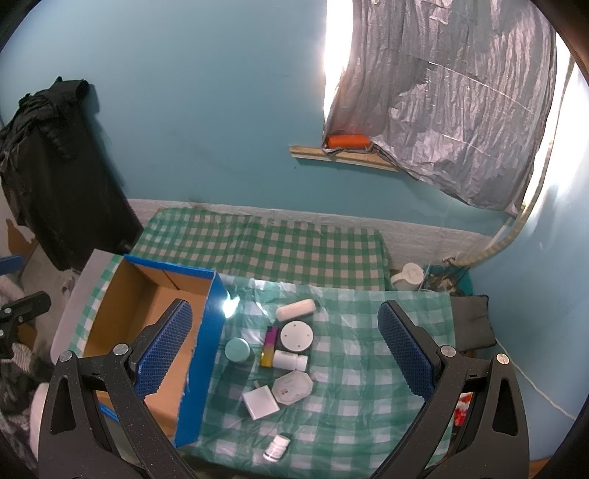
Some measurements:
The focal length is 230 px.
(1) From where the camera stands, is the point at [321, 213] or the point at [444, 116] closer? Reply in plain English.
Solution: Going with the point at [444, 116].
(2) Distance of the point at [321, 213] relative to the point at [471, 212], in meters? Reply in plain English.
Solution: roughly 0.729m
(3) Depth estimate for the point at [323, 181], please. Give it in meters. Reply in plain English.
Solution: The depth is 0.850m.
(4) From where the camera stands, is the point at [316, 177] or the point at [373, 350] closer? Reply in plain English.
Solution: It's the point at [373, 350].
(5) I'd like the distance from the camera to the point at [205, 197]. Give it in meters. Reply in plain English.
Solution: Roughly 1.029m from the viewpoint.
(6) Camera-to-point at [471, 212] range, in meters? Reply in plain English.
Solution: Depth: 0.781m.
